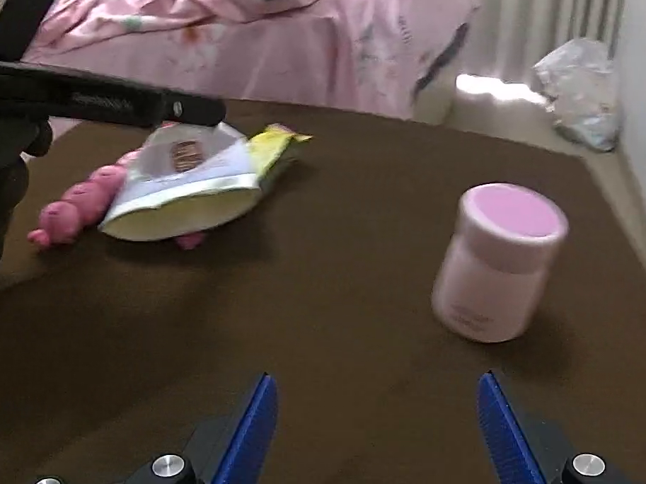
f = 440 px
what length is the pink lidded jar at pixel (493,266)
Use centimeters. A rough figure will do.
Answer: Around 8cm.
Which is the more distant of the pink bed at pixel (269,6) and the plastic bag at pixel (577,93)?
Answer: The plastic bag.
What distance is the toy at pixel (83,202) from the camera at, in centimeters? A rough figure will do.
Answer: Around 24cm.
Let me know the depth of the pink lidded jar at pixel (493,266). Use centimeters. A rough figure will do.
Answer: Around 19cm.
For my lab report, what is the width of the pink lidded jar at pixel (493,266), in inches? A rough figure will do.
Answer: Around 2in.
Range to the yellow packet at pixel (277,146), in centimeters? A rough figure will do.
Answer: Around 30cm.
